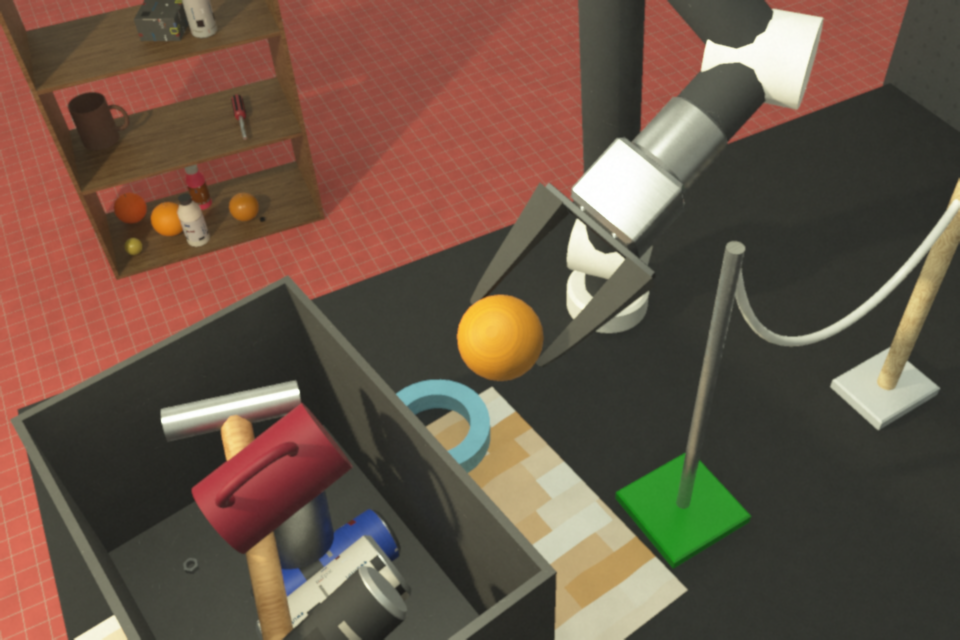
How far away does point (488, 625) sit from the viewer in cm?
66.2

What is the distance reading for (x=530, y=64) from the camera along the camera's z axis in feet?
9.27

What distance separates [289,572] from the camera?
0.87 meters

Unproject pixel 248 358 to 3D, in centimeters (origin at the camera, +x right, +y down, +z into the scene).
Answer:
(-21.7, 3.6, 91.5)

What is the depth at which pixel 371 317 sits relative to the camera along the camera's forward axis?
1.15 meters

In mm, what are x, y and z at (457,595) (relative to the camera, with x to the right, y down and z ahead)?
(-21, 256, 907)

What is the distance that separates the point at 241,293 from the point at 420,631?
1.49 metres

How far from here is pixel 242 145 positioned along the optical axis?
86.11 inches

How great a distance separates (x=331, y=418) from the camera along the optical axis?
100.0 centimetres

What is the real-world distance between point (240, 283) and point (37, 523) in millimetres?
689

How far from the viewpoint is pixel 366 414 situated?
0.88m

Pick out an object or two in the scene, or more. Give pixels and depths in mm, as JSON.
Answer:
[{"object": "mug", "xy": [271, 479], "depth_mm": 753}]

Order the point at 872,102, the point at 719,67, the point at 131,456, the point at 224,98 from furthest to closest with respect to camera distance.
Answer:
the point at 224,98 > the point at 872,102 > the point at 131,456 > the point at 719,67

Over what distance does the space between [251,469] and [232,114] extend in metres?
1.71

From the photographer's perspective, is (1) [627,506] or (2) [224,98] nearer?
(1) [627,506]

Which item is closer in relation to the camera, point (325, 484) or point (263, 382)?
point (325, 484)

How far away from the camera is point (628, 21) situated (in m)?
0.79

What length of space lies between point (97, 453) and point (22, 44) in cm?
138.1
